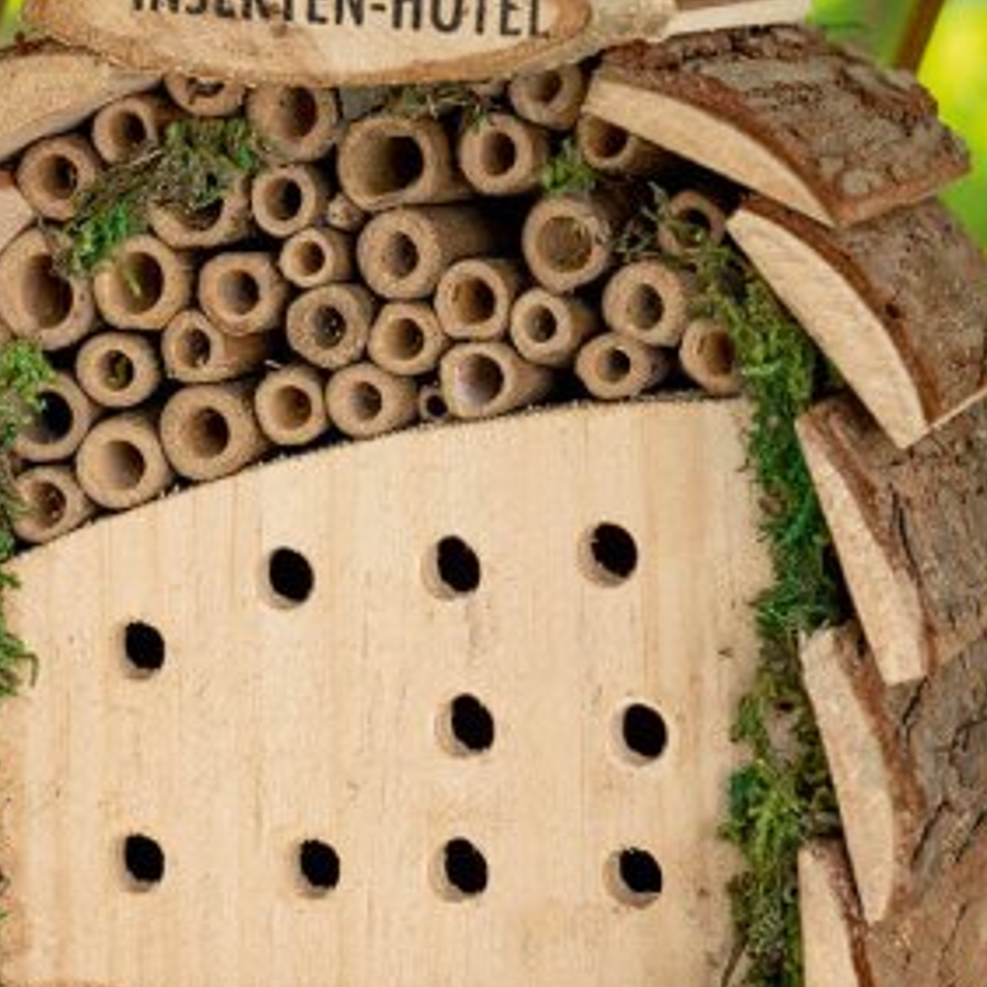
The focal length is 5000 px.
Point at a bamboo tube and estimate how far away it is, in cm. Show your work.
Location: (421, 246)
Opposite edges: (362, 271), (491, 222)
Size in pixels = sqrt((491 - 362)^2 + (271 - 222)^2) = 138 px
Actual size ≈ 2.2 cm
Distance = focal length * actual size / size in pixels = 5000 * 2.2 / 138 = 79.7 cm
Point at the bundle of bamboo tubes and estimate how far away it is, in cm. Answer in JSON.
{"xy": [334, 278], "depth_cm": 80.1}
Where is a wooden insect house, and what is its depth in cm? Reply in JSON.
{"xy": [414, 540], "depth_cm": 80.9}
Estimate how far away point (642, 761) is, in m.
0.802
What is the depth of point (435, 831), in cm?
81.6
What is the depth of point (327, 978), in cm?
81.9
